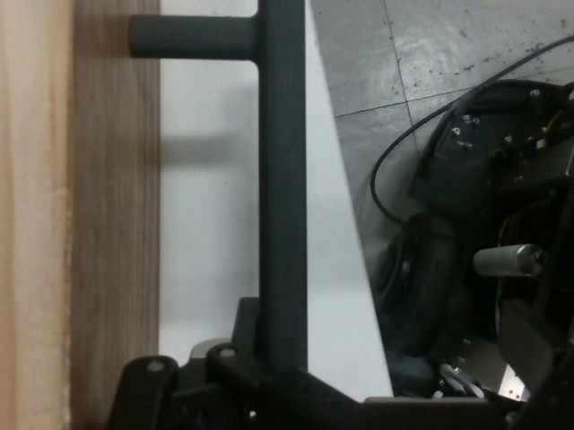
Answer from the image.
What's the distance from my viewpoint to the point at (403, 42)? 85.6 centimeters
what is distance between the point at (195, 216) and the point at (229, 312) 4.5 centimeters
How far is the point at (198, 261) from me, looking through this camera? 24.0 centimeters
